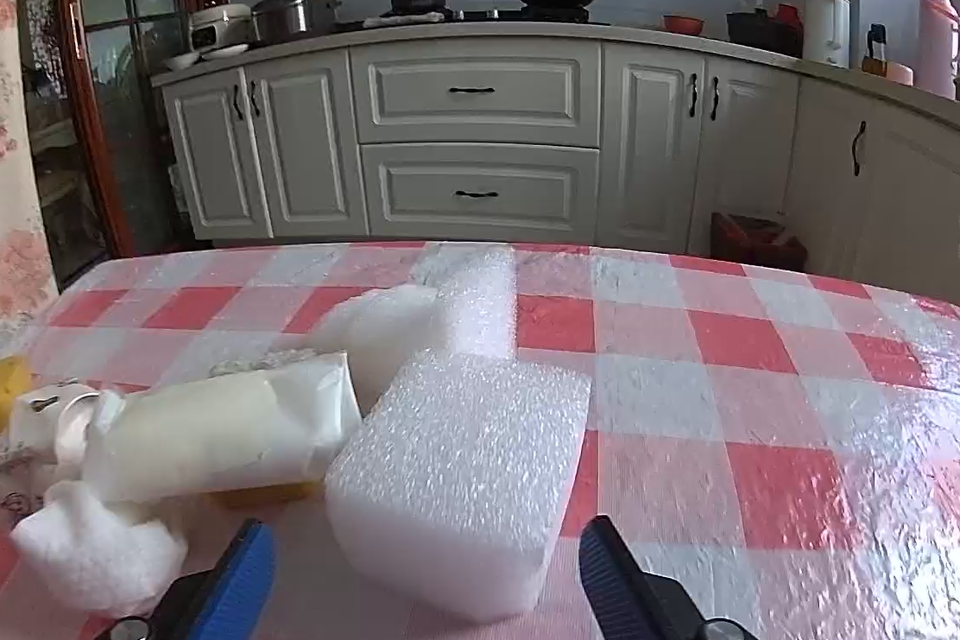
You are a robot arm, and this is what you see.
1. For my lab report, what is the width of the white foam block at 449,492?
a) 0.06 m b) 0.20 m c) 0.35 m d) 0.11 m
a
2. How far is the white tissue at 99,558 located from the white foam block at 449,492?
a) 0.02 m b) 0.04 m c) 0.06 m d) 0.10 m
d
